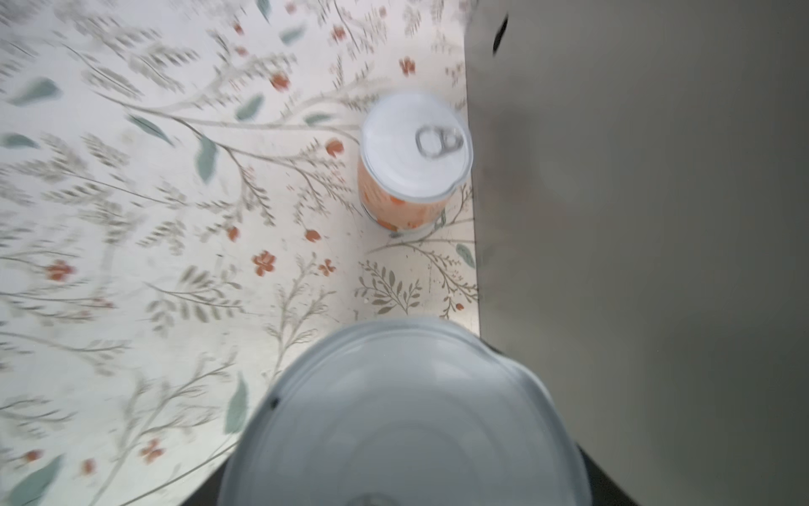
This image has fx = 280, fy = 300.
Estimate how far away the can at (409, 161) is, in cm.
18.2
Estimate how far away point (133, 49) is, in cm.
23.3
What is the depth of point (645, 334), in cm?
9.9
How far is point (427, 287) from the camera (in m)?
0.23
